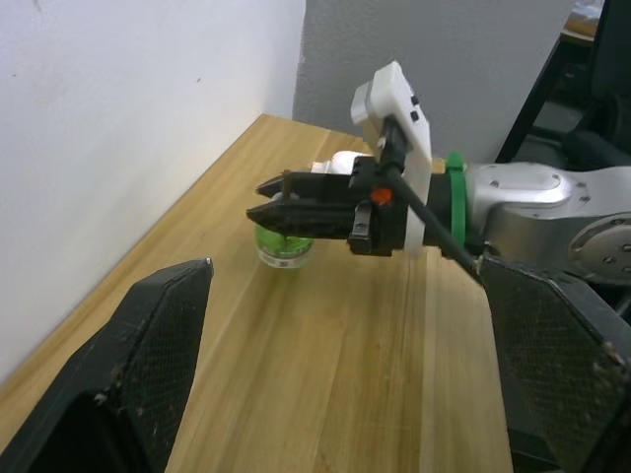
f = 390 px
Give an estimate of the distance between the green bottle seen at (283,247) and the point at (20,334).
About 6.6in.
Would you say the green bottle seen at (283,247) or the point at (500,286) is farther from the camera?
The green bottle seen at (283,247).
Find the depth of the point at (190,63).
About 13.4in.
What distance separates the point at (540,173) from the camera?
About 8.8in.
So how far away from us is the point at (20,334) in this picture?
About 8.9in.
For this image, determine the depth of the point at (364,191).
About 8.6in.
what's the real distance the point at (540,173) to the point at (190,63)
About 11.5in.
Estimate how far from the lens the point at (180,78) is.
About 13.0in.
